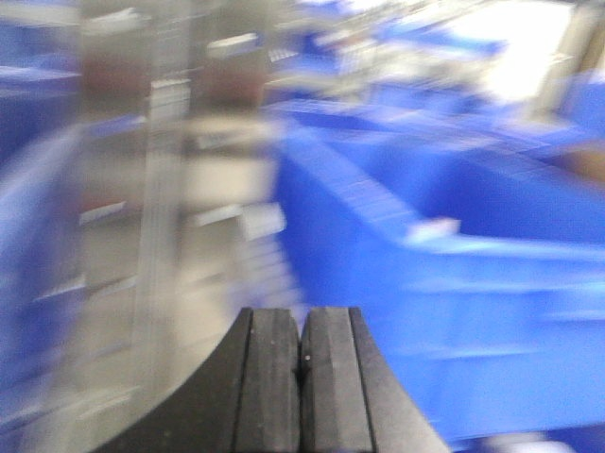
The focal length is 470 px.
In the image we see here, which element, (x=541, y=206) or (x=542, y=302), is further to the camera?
(x=541, y=206)

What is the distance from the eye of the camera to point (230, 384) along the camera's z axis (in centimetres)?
7.9

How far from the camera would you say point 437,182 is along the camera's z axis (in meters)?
0.753

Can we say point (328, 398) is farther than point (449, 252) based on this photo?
No

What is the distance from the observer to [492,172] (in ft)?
2.262

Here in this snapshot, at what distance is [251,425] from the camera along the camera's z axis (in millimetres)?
72

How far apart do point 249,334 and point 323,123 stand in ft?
2.347

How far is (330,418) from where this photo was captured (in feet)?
0.243

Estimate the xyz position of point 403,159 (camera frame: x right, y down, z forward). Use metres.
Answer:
(0.169, -0.073, 0.727)

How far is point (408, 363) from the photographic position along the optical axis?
323 millimetres

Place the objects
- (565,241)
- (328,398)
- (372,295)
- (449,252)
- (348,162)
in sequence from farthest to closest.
(348,162) > (565,241) > (372,295) > (449,252) > (328,398)

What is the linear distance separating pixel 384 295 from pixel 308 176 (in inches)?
7.41

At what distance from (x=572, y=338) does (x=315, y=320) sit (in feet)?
1.054

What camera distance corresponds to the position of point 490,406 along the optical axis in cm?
35.4

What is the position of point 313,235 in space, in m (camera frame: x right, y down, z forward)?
(0.020, 0.030, 0.477)

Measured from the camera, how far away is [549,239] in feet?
1.921

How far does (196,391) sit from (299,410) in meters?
0.018

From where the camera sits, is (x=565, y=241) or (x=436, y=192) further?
(x=436, y=192)

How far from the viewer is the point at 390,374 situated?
0.084m

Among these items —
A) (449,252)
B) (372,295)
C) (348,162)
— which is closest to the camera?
(449,252)

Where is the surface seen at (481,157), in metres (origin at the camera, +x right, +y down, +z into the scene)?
(0.287, -0.076, 0.721)

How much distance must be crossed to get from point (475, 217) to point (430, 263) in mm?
465

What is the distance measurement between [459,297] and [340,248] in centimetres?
12.4
